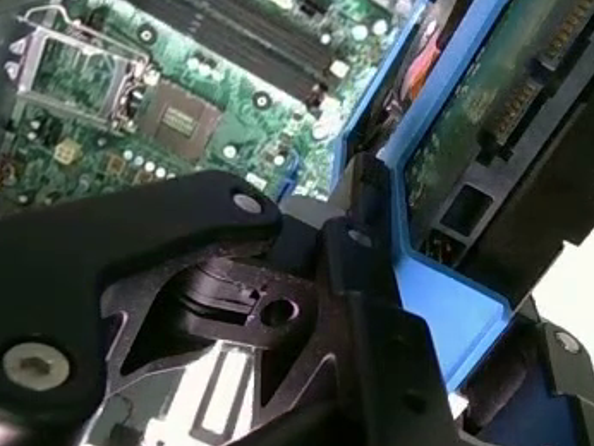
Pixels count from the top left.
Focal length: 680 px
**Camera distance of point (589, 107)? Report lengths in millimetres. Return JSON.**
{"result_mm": 117}

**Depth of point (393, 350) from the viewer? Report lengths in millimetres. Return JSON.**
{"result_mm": 87}

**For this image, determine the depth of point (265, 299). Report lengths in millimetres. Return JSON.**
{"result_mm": 110}

